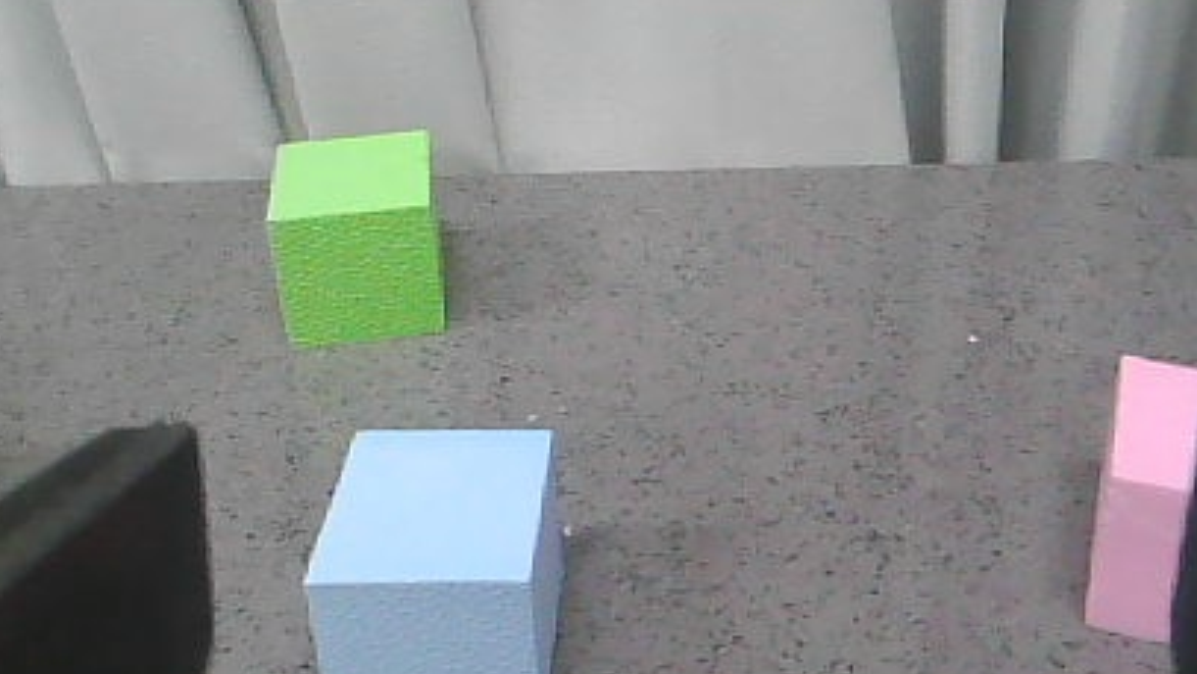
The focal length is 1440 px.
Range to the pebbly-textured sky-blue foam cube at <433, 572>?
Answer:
around 38.3cm
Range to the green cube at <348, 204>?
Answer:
around 54.8cm
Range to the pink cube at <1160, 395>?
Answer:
around 44.0cm
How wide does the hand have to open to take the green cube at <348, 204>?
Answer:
around 6.1cm
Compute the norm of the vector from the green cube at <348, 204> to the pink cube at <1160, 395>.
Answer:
around 29.8cm
